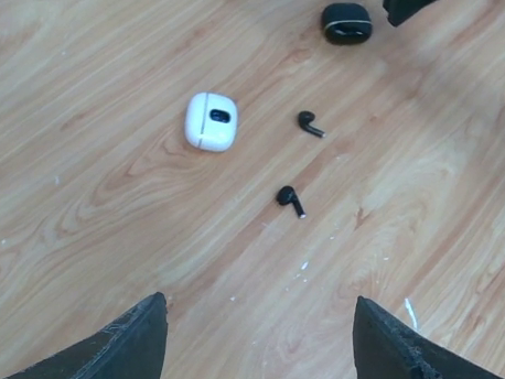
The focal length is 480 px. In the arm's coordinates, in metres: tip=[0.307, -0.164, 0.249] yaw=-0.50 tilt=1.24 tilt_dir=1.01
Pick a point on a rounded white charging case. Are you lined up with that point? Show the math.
Rounded white charging case: pixel (211, 120)
Where the gripper would land if lowered straight down: (203, 376)
Gap right in the image ≈ -0.005 m
Gap up in the image ≈ 0.212 m
Image right, in the arm's axes = (cos(yaw), sin(yaw)) = (cos(-0.50), sin(-0.50)) = (0.878, -0.479)
Image up, in the arm's axes = (-sin(yaw), cos(yaw)) = (0.479, 0.878)
Move = gap right × image right + gap up × image up = -0.005 × (0.878, -0.479) + 0.212 × (0.479, 0.878) = (0.097, 0.189) m
New position = tip + move = (0.307, -0.164) + (0.097, 0.189) = (0.404, 0.025) m
Distance to move = √(0.097² + 0.189²) = 0.212 m
Lined up (within 0.02 m)? 0.212 ≥ 0.02, so no
